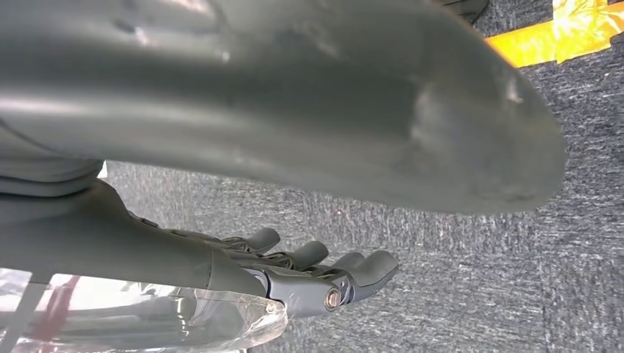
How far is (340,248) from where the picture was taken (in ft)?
2.63
